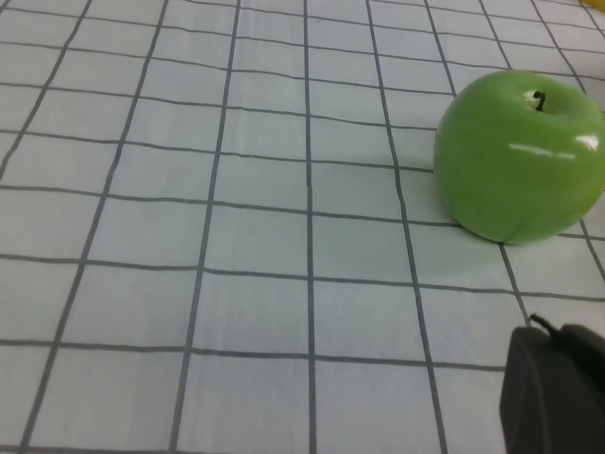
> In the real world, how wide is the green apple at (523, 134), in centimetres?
My estimate is 7.7 cm.
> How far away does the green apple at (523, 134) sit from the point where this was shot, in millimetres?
The green apple at (523, 134) sits about 258 mm away.
